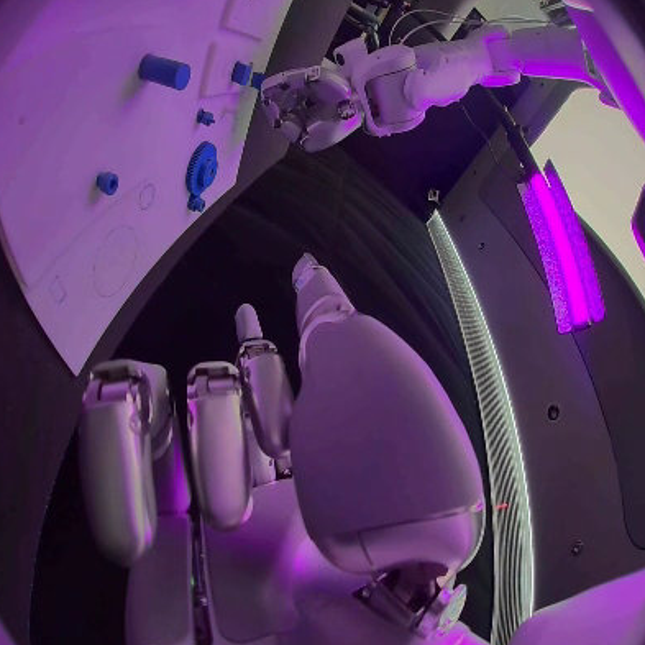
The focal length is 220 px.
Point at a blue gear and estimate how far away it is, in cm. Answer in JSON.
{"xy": [202, 168], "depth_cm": 22.3}
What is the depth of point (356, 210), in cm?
149.5
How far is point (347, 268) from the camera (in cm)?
104.7
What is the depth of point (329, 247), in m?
1.034
